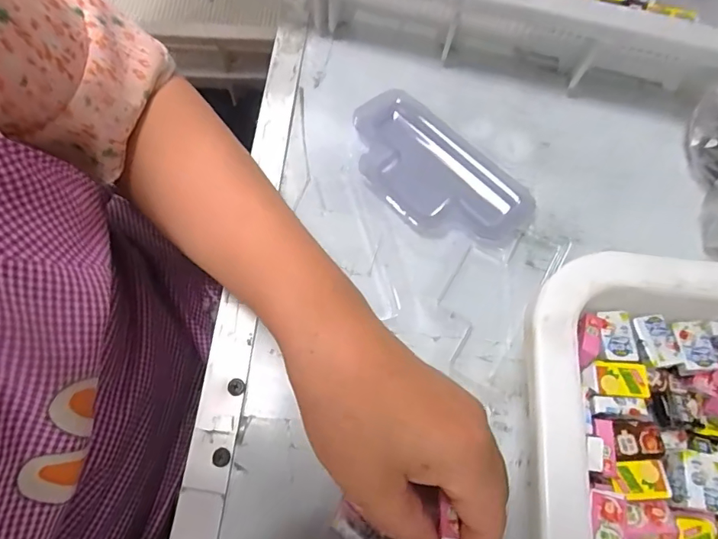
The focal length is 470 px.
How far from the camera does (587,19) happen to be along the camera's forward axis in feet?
1.06

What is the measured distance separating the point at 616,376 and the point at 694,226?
16.7cm

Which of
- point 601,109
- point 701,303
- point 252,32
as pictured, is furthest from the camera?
point 252,32

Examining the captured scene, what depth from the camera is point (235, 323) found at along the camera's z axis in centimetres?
28.7

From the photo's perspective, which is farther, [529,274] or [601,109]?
[601,109]

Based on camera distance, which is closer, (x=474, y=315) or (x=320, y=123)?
(x=474, y=315)

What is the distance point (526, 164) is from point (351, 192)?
0.13m

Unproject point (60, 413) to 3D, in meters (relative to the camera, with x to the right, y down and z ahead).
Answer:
(-0.123, 0.059, 0.187)

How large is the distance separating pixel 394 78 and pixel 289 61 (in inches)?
3.34

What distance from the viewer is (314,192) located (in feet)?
1.09

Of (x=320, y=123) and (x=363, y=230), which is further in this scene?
(x=320, y=123)

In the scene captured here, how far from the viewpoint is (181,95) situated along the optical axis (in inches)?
10.61

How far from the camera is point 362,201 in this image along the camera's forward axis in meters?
0.33

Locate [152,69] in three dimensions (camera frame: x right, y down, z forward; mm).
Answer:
(-114, -110, 258)

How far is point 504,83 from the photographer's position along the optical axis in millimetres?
382

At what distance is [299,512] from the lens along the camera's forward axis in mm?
247

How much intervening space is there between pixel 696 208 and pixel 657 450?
7.62 inches

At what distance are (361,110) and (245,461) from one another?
25.4 centimetres

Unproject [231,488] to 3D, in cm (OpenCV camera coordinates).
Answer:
(-7.0, 11.9, 25.0)

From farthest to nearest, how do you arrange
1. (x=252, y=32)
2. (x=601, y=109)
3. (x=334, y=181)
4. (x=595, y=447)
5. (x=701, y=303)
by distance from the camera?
(x=252, y=32)
(x=601, y=109)
(x=334, y=181)
(x=701, y=303)
(x=595, y=447)

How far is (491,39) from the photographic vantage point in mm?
378

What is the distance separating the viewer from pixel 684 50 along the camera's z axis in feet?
1.06
